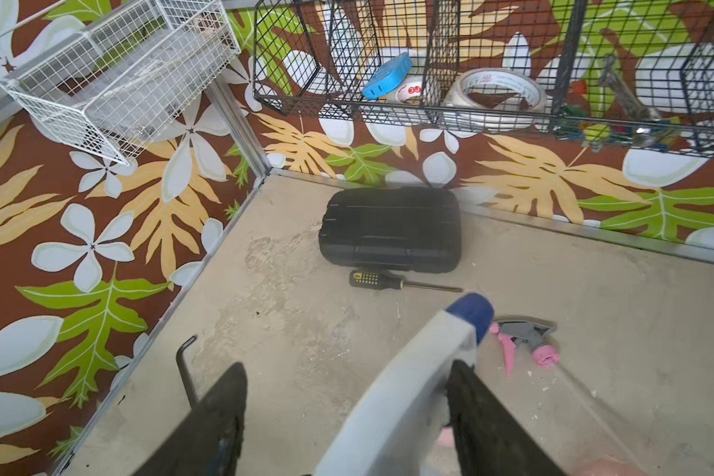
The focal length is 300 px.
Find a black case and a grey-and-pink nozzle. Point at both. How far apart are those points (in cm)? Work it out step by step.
Black case: pixel (388, 229), depth ≈ 52.5 cm
Grey-and-pink nozzle: pixel (524, 332), depth ≈ 43.1 cm
Gap across the image ≈ 22.2 cm
Depth gap = 52.5 − 43.1 = 9.4 cm
Total distance = √(gap across the image² + depth gap²) = √(22.2² + 9.4²) = 24.1 cm
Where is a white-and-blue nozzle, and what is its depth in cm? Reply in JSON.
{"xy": [419, 381], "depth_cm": 7.8}
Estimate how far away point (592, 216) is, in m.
0.521
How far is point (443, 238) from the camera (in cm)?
49.1
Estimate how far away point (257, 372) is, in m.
0.504
